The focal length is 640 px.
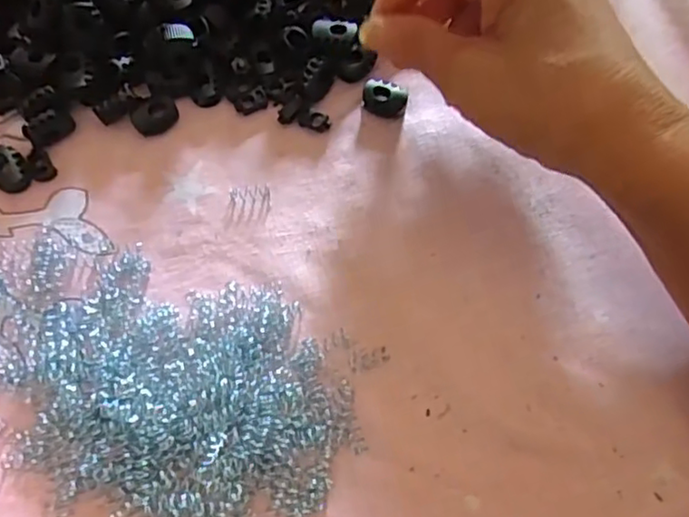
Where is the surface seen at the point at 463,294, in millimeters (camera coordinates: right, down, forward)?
(54, 16, 290)

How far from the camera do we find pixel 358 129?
0.309 metres

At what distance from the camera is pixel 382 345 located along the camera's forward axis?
0.283 m

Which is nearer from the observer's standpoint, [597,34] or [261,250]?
[597,34]

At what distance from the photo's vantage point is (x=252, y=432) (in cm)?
26.5

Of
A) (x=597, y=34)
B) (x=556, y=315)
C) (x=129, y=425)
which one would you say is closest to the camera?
(x=597, y=34)

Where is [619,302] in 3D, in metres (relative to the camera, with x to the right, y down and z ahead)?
(0.125, 0.020, 0.291)

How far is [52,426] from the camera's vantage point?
0.266m

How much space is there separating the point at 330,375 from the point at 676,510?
0.158 metres

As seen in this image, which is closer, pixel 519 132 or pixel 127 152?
pixel 519 132

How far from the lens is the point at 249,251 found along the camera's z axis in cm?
29.3

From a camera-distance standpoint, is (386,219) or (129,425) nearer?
(129,425)

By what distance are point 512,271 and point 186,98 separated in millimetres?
176

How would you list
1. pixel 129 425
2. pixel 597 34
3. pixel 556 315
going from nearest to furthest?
pixel 597 34 < pixel 129 425 < pixel 556 315

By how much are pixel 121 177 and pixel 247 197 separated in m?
0.060

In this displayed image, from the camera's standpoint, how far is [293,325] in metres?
0.282

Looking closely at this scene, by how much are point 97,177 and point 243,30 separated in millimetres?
98

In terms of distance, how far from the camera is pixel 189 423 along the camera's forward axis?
26.3cm

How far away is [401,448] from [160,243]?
14.2 centimetres

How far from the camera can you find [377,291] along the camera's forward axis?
290mm

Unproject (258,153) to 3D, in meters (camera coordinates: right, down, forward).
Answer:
(-0.041, -0.050, 0.306)

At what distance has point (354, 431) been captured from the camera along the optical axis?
27.2 cm

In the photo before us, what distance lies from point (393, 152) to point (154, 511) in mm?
189
